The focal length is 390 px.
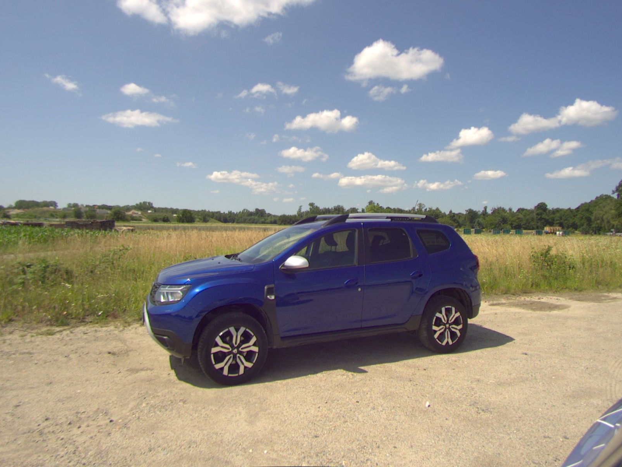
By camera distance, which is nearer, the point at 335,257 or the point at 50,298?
the point at 335,257

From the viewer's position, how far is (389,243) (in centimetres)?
624

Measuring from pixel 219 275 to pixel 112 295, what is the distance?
12.1 feet

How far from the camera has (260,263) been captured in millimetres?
4014

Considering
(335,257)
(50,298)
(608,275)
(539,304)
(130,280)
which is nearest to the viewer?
(335,257)

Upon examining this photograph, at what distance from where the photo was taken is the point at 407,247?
4973 mm

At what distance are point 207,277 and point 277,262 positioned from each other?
750mm

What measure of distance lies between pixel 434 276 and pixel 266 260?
2100 mm

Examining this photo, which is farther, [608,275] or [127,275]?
[608,275]

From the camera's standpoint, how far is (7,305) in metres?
5.80

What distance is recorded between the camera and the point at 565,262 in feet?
38.6

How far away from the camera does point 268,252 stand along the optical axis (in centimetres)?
422

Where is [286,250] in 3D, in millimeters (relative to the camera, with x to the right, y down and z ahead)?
(-261, 175, 4099)

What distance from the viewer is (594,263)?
12036mm

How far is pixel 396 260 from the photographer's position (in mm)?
4580

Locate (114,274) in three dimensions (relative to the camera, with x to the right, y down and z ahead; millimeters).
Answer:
(-4264, 856, 8272)

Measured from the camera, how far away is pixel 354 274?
14.2ft

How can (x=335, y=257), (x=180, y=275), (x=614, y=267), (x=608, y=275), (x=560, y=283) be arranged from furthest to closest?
(x=614, y=267), (x=608, y=275), (x=560, y=283), (x=335, y=257), (x=180, y=275)

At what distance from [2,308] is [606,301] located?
11.3m

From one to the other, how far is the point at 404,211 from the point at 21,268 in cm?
711

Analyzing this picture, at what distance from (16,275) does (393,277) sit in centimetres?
723

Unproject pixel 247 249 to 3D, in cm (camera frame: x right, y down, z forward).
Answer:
(-85, 20, 509)
